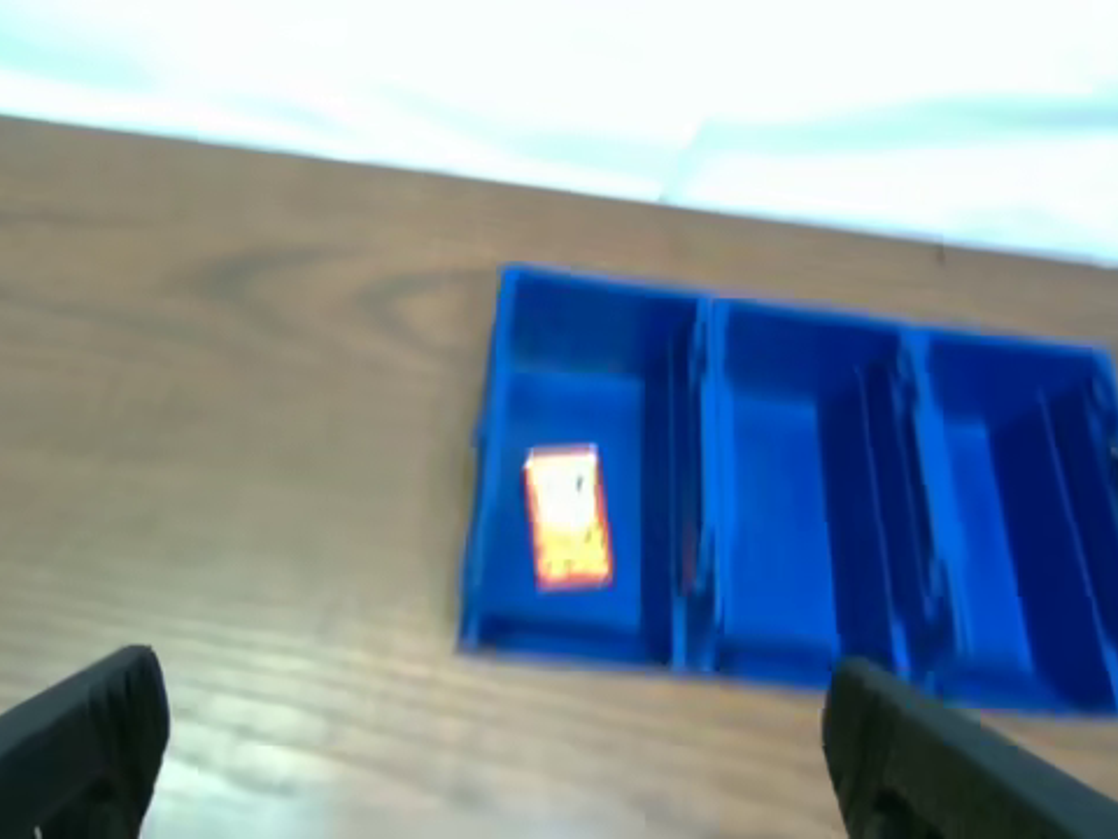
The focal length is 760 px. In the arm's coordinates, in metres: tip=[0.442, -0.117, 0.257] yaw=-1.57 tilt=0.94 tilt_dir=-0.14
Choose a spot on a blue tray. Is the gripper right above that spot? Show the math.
Blue tray: at (704, 476)
Going straight down, the gripper lands at: (396, 761)
Error right in the picture ≈ 0.114 m
Error up in the picture ≈ 0.111 m
Picture right, in the arm's axes = (cos(yaw), sin(yaw)) = (cos(-1.57), sin(-1.57)) = (0.001, -1.000)
Picture up, in the arm's axes = (-sin(yaw), cos(yaw)) = (1.000, 0.001)
Move = error right × picture right + error up × picture up = 0.114 × (0.001, -1.000) + 0.111 × (1.000, 0.001) = (0.111, -0.114) m
Target = tip + move = (0.442, -0.117) + (0.111, -0.114) = (0.553, -0.231) m
Distance to move = √(0.111² + (-0.114)²) = 0.159 m
Lined up (within 0.02 m)? 0.159 ≥ 0.02, so no
